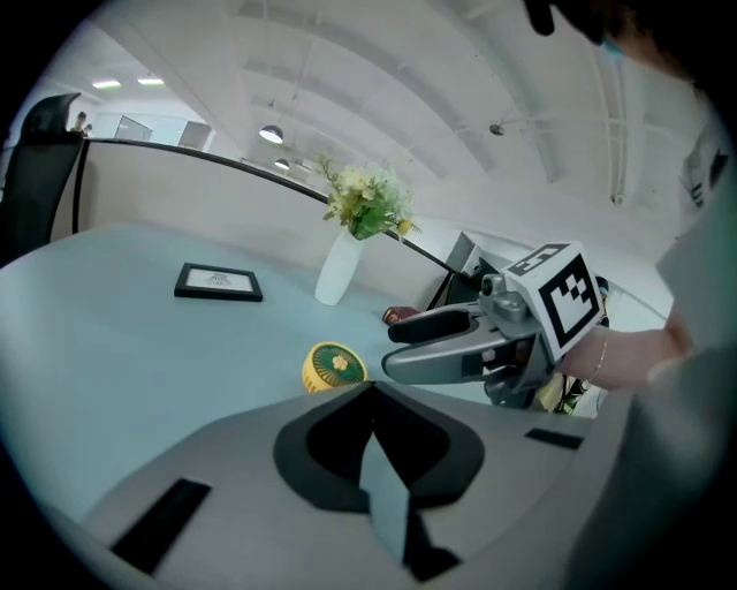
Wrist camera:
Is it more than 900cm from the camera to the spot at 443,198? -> no
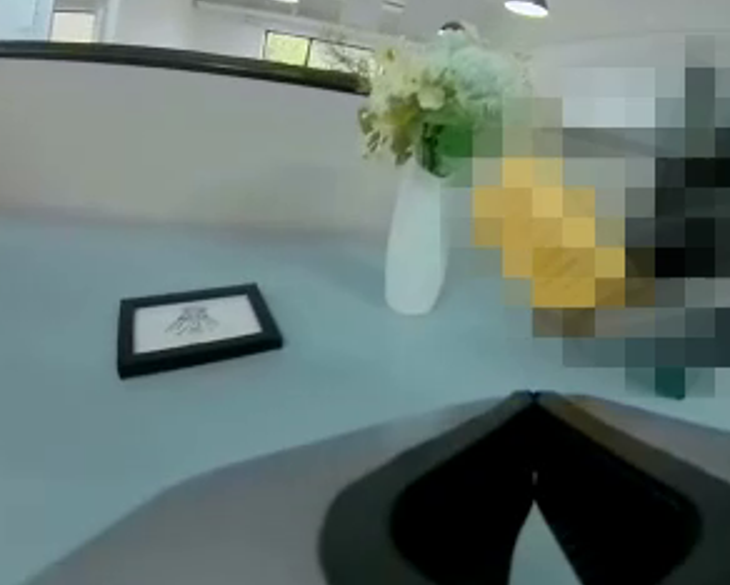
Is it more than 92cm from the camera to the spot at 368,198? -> no
